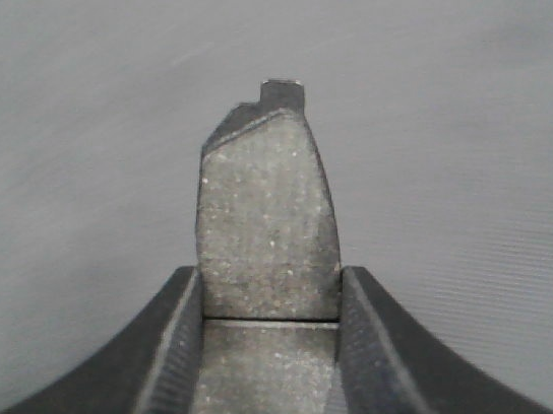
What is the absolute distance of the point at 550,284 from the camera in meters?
0.218

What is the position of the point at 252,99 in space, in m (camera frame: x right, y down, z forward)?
(-0.011, -0.052, 0.242)

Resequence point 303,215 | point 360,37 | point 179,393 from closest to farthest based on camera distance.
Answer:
point 179,393, point 303,215, point 360,37

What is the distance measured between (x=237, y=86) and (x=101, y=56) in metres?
0.072

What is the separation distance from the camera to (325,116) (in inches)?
9.34

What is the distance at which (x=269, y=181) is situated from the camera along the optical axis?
11.5 centimetres

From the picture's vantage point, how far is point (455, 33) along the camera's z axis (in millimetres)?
241

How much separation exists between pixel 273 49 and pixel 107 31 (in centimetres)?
8.6

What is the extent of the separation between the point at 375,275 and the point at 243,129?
0.423ft

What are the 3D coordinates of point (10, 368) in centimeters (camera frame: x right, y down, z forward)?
(-11.7, 7.1, 22.7)

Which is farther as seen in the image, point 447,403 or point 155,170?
point 155,170

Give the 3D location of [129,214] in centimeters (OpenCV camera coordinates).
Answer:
(-6.8, 0.4, 23.4)

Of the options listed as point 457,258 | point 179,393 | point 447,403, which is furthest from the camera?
point 457,258

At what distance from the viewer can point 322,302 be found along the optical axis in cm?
11.8

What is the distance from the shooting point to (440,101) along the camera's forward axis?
235 mm

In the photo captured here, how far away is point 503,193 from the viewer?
0.742ft

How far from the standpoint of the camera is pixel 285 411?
0.125 m

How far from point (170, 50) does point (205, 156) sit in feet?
0.503

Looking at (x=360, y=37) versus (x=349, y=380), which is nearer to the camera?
(x=349, y=380)

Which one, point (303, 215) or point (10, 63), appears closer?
point (303, 215)

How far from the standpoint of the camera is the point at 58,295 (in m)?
0.230

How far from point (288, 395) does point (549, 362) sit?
14.2cm
